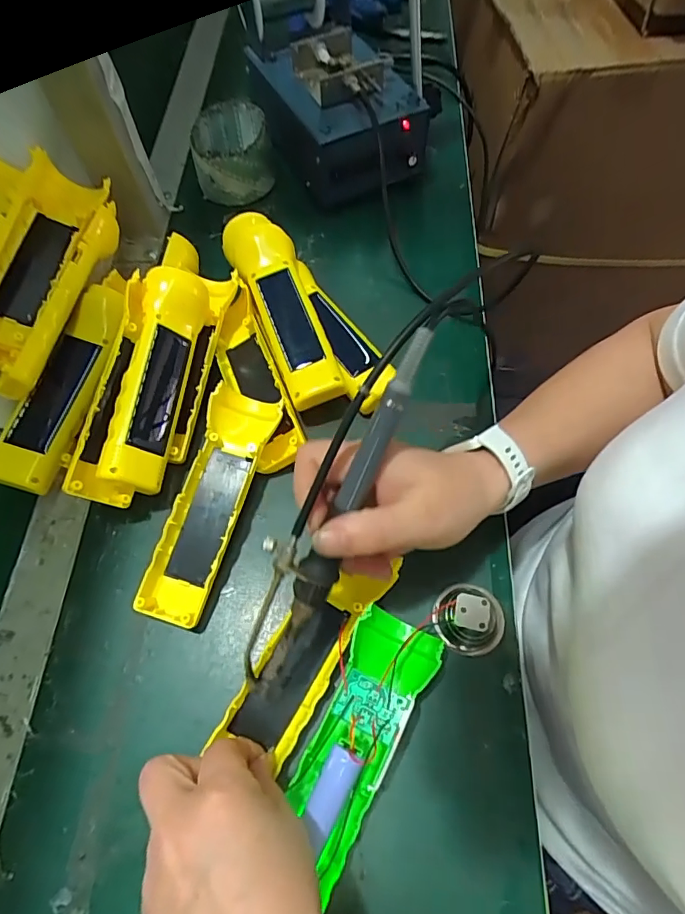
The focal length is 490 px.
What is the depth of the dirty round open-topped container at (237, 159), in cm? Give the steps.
Endpoints: (233, 98), (233, 206)
Real span ≈ 10.8 cm
Span in the image = 206 - 98 = 108 px
Distance = focal length × real span / span in the image = 490 × 10.8 / 108 = 49.0 cm
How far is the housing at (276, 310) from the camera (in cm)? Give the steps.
Endpoints: (242, 213), (329, 401)
Real span ≈ 16.8 cm
Span in the image = √((329 - 242)² + (401 - 213)²) = 207 px
Distance = focal length × real span / span in the image = 490 × 16.8 / 207 = 39.8 cm
